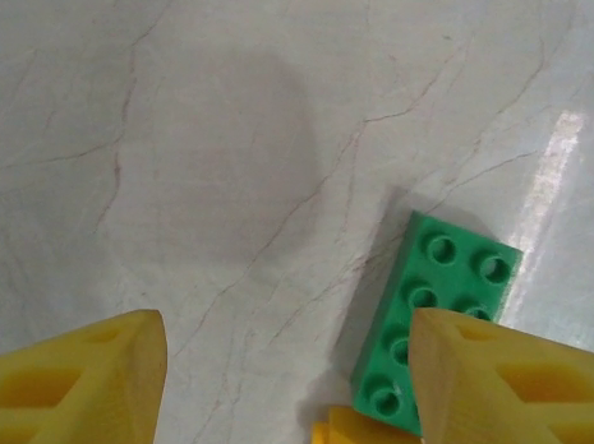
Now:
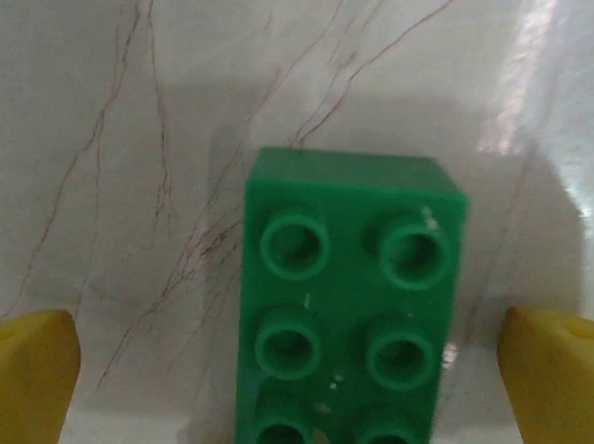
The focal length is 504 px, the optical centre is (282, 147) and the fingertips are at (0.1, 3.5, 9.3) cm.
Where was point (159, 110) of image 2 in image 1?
[350, 187]
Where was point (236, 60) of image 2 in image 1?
[395, 170]
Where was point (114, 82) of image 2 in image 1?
[331, 169]
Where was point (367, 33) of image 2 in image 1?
[462, 170]
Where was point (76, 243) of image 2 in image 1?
[285, 250]
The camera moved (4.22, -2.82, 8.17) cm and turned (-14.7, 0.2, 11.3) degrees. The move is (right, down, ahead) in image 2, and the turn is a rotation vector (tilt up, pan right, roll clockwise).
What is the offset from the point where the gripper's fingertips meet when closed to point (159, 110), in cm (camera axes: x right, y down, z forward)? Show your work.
Same point in image 1: (350, 187)
Lens distortion: small
Without the rotation = (350, 187) rotated by (14.7, -0.2, -11.3) degrees = (343, 43)
Disparity in x = 343 − 159 = 184 px
Pixels from centre = 343 − 282 = 61 px
Depth = (focal length × move right − pixels from centre × move ahead) ÷ disparity = (504 × 4.22 − 61 × 8.17) ÷ 184 = (2126.88 − 498.37) ÷ 184 = 1628.51 ÷ 184 = 8.9 cm
Right of the camera = (x − centre x) × depth ÷ focal length = (159 − 282) × 8.9 ÷ 504 = -2.2 cm
Down from the camera = (y − centre y) × depth ÷ focal length = (110 − 147) × 8.9 ÷ 504 = -0.7 cm
Offset = (right, down, depth) − fingertips = (-2.2, -0.7, 8.9) − (0.1, 3.5, 9.3) = (-2.3, -4.2, -0.4) cm
Between the fingers? no
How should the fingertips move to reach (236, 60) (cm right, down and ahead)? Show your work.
Same point in image 1: (395, 170)
Lens distortion: small
Without the rotation = (395, 170) rotated by (14.7, -0.2, -11.3) degrees = (386, 17)
Disparity in x = 386 − 236 = 150 px
Pixels from centre = 386 − 282 = 104 px
Depth = (focal length × move right − pixels from centre × move ahead) ÷ disparity = (504 × 4.22 − 104 × 8.17) ÷ 150 = (2126.88 − 849.68) ÷ 150 = 1277.2 ÷ 150 = 8.5 cm
Right of the camera = (x − centre x) × depth ÷ focal length = (236 − 282) × 8.5 ÷ 504 = -0.8 cm
Down from the camera = (y − centre y) × depth ÷ focal length = (60 − 147) × 8.5 ÷ 504 = -1.5 cm
Offset = (right, down, depth) − fingertips = (-0.8, -1.5, 8.5) − (0.1, 3.5, 9.3) = (-0.9, -5.0, -0.8) cm
Between the fingers? no
